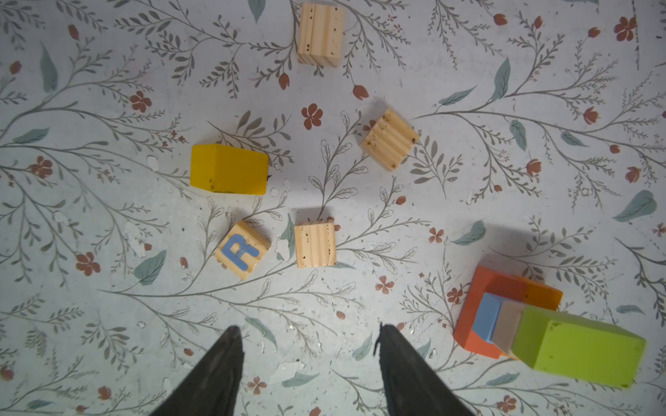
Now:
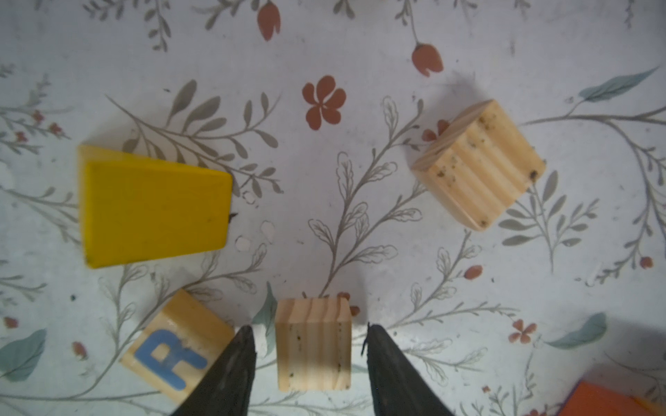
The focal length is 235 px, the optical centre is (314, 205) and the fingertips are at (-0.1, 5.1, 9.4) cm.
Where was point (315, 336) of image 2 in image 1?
[315, 233]
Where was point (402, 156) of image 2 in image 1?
[354, 139]
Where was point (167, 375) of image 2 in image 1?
[238, 261]
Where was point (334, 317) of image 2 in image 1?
[324, 222]
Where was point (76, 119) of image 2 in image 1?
[192, 133]
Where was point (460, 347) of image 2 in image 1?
[401, 247]
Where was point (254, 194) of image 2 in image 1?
[279, 164]
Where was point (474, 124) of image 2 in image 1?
[381, 119]
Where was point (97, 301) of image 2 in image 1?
[195, 231]
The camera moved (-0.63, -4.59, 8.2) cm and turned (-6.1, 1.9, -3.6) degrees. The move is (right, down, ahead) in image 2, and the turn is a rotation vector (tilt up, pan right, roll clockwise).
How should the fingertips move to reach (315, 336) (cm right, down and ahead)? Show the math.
In image 1: (315, 233)
Lens distortion: small
Corrected for the turn = (315, 233) rotated by (6.1, -1.9, 3.6) degrees = (306, 208)
Shift in y = 208 − 336 = -128 px
Pixels from centre = 208 − 205 = 3 px
Depth = (focal length × move down − pixels from centre × move ahead) / shift = (235 × (-4.59) − 3 × 8.2) / (-128) = (-1078.65 − 24.6) / (-128) = -1103.25 / (-128) = 8.6 cm
Right of the camera ≈ 0.1 cm
Down from the camera ≈ 4.5 cm
From the fingertips = (right, down, depth) − fingertips = (0.1, 4.5, 8.6) − (-0.1, 5.1, 9.4) = (0.2, -0.6, -0.8) cm
If I closed now, would that point be between the fingertips? yes
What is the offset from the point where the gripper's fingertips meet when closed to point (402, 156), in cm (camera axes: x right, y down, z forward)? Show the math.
In image 1: (354, 139)
Lens distortion: small
Corrected for the turn = (354, 139) rotated by (6.1, -1.9, 3.6) degrees = (352, 114)
Shift in x = 352 − 402 = -50 px
Pixels from centre = 352 − 314 = 38 px
Depth = (focal length × move right − pixels from centre × move ahead) / shift = (235 × (-0.63) − 38 × 8.2) / (-50) = (-148.05 − 311.6) / (-50) = -459.65 / (-50) = 9.2 cm
Right of the camera = (x − centre x) × depth / focal length = (402 − 314) × 9.2 / 235 = 3.4 cm
Down from the camera = (y − centre y) × depth / focal length = (156 − 205) × 9.2 / 235 = -1.9 cm
From the fingertips = (right, down, depth) − fingertips = (3.4, -1.9, 9.2) − (-0.1, 5.1, 9.4) = (3.5, -7.0, -0.2) cm
If I closed now, would that point be between the fingertips? no
